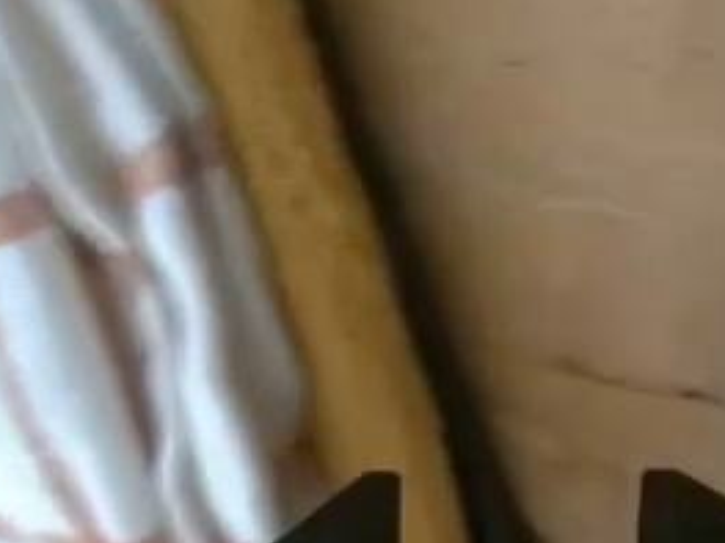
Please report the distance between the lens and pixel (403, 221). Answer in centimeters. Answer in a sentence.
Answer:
The depth of pixel (403, 221) is 14.6 cm.
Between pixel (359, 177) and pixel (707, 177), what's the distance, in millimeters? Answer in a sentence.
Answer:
The direct distance between pixel (359, 177) and pixel (707, 177) works out to 63 mm.
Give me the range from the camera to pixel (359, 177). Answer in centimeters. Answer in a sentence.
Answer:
From the lens, pixel (359, 177) is about 15.1 cm away.
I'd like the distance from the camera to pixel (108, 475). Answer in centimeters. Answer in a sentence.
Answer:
The depth of pixel (108, 475) is 14.6 cm.
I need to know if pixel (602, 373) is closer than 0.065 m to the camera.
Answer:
No.
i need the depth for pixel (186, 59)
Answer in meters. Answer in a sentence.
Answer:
Pixel (186, 59) appears at a camera distance of 0.132 m.
